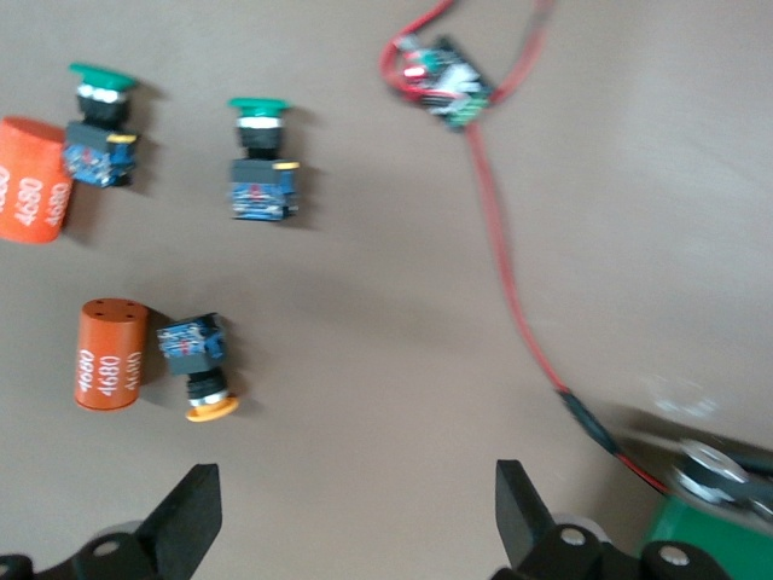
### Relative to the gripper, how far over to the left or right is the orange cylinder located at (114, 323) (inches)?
Left 7.6 inches

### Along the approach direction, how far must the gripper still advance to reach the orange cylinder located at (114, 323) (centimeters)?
18.2 centimeters

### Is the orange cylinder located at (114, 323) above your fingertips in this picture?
Yes

